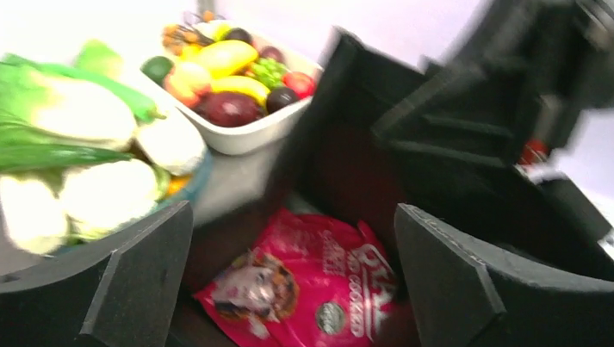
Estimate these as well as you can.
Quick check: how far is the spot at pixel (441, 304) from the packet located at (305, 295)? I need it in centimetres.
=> Roughly 34.5 centimetres.
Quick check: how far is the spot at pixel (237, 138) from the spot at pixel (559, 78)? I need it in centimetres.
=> Roughly 47.9 centimetres.
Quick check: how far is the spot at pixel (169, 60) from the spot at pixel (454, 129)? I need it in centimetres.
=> Roughly 67.7 centimetres.
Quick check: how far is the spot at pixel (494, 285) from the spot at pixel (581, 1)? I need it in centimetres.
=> Roughly 13.8 centimetres.
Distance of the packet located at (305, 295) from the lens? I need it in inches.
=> Approximately 17.0 inches.
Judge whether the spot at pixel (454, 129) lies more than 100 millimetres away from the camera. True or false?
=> True.
